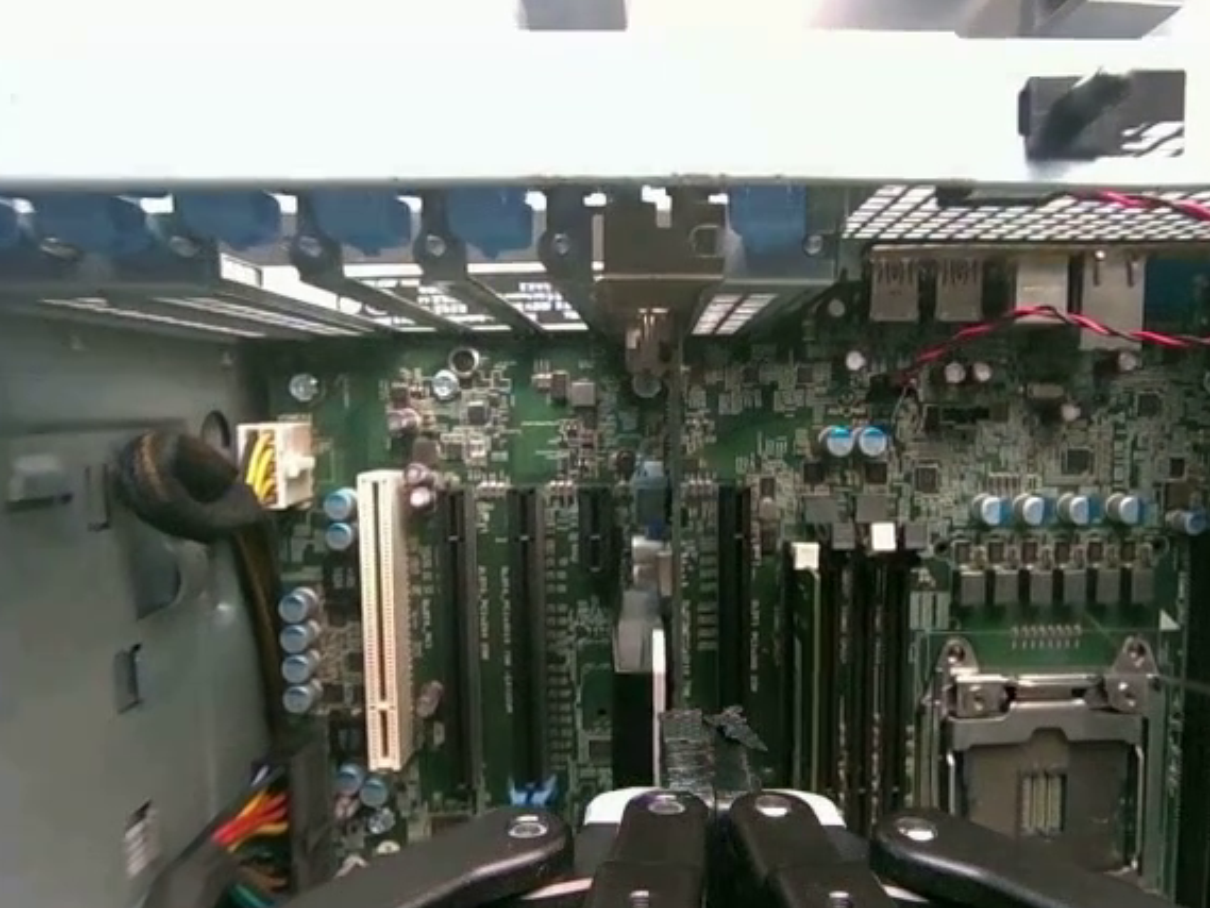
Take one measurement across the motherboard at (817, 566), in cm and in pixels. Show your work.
Actual size ~ 27.4 cm
Edges: (280, 558), (1188, 572)
Size in pixels = sqrt((1188 - 280)**2 + (572 - 558)**2) = 908 px
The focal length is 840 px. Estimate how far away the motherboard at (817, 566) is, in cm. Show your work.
Depth = focal length * actual size / size in pixels = 840 * 27.4 / 908 = 25.3 cm
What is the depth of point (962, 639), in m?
0.25
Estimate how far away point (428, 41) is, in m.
0.09
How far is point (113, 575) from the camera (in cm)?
18.6
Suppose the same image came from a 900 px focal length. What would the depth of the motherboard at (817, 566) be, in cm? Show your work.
Depth = focal length * actual size / size in pixels = 900 * 27.4 / 908 = 27.2 cm
